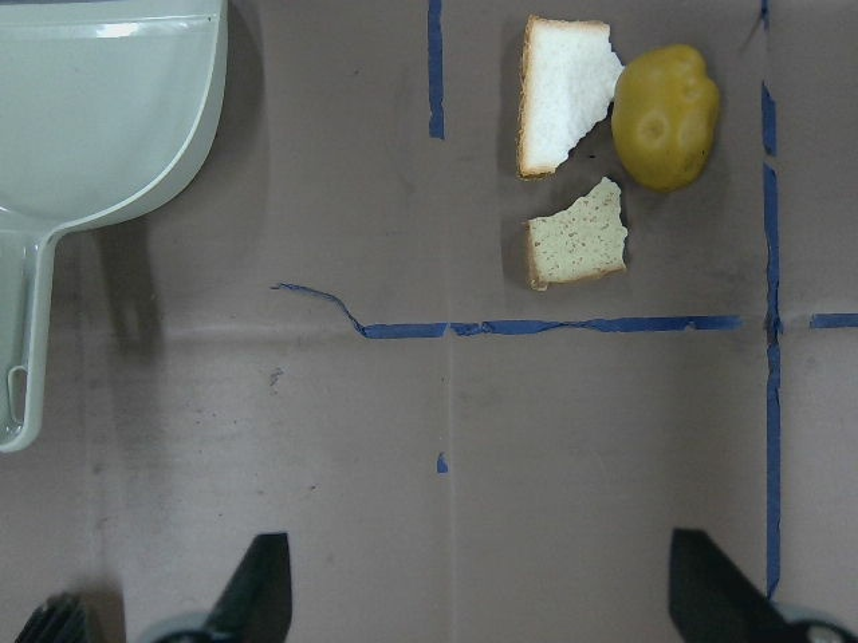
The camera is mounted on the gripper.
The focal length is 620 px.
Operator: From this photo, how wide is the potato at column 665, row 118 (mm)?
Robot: I'd put it at 65 millimetres.
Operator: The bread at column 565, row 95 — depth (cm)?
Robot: Roughly 42.2 centimetres from the viewpoint.
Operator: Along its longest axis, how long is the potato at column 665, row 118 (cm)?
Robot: Around 9.2 centimetres long.
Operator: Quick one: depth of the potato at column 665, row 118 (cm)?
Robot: 38.9 centimetres from the camera.
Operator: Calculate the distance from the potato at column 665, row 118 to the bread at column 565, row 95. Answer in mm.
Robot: The distance is about 70 millimetres.
